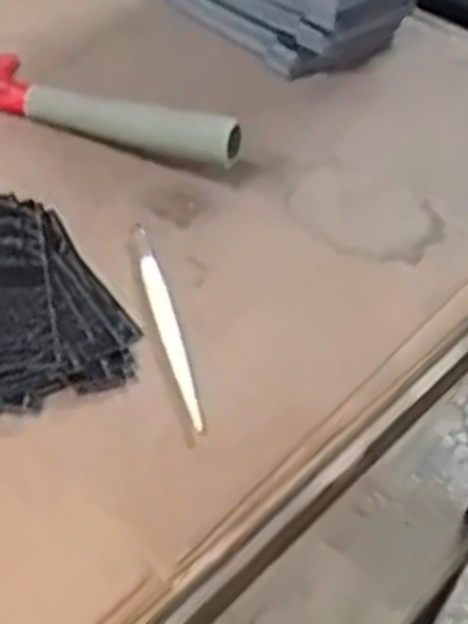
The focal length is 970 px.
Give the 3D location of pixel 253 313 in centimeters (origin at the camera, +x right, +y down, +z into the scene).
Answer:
(1.0, 0.0, 51.4)

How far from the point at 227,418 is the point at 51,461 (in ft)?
0.276

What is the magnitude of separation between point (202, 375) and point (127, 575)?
0.110 m

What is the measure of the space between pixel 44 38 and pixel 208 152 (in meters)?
0.203

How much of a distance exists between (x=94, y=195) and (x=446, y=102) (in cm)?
34.8

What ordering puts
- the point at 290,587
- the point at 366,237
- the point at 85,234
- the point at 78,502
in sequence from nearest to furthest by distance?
the point at 78,502 < the point at 85,234 < the point at 366,237 < the point at 290,587

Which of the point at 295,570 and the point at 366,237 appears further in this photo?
the point at 295,570

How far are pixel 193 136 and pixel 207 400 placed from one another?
18.6cm

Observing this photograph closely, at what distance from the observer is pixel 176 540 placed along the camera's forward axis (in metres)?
0.406

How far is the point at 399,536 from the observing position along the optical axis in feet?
3.347

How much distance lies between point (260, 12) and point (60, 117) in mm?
191

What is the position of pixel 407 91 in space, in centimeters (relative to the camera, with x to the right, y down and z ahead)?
(14.4, -18.3, 80.6)

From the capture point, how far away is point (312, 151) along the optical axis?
627mm

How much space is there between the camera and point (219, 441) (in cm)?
44.3

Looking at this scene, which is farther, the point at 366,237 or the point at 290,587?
the point at 290,587

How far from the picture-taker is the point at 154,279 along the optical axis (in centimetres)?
51.0

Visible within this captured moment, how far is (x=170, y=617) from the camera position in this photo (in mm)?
389

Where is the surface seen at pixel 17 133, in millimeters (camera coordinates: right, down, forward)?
(-134, -110, 585)

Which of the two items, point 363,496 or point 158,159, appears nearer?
point 158,159

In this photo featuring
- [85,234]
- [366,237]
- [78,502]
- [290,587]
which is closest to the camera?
[78,502]

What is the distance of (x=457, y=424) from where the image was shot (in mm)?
1446

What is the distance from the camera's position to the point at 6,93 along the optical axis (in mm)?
609

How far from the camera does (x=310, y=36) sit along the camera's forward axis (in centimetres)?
67.9
